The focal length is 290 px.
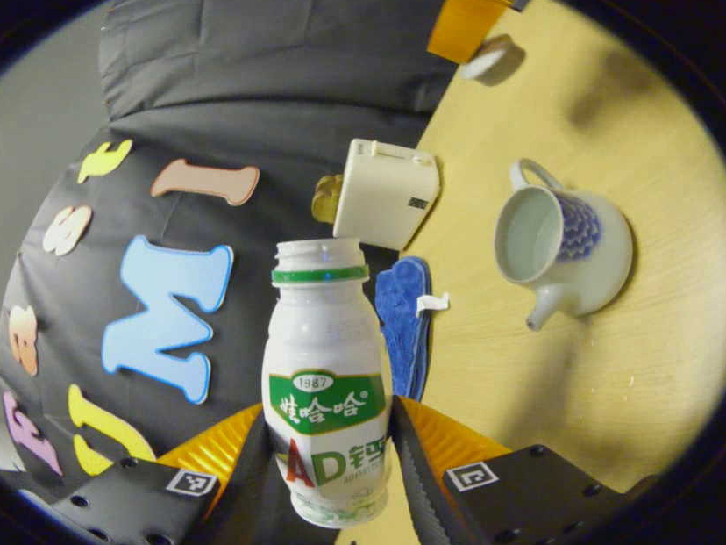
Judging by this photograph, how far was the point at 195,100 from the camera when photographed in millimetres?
632

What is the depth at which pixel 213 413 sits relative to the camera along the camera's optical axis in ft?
1.441

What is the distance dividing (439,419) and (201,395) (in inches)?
20.97

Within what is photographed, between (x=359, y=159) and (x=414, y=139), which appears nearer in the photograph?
(x=359, y=159)

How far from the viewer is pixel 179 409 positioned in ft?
1.391

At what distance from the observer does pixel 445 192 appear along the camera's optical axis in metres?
0.457

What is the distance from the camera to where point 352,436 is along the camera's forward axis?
0.099 m

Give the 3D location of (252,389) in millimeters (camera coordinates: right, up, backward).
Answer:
(-211, -263, -478)

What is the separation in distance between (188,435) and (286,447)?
533 mm

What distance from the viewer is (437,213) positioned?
1.575 feet

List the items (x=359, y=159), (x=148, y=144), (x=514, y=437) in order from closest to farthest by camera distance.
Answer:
(x=514, y=437), (x=359, y=159), (x=148, y=144)

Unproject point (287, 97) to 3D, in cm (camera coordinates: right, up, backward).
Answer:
(-19.9, 58.2, -64.8)

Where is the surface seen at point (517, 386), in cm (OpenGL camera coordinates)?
(13.8, -10.8, -19.7)

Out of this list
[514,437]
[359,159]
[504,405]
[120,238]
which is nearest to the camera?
[514,437]

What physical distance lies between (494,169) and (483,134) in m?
0.089

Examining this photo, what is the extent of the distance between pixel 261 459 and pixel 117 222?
83.2cm

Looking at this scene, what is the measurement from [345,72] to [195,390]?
909mm

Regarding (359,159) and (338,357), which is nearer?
(338,357)

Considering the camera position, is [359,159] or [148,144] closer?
[359,159]

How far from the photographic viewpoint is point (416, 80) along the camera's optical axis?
554mm

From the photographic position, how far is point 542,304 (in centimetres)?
11.8

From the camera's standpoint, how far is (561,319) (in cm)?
17.7

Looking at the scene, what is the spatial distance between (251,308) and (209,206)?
329 mm
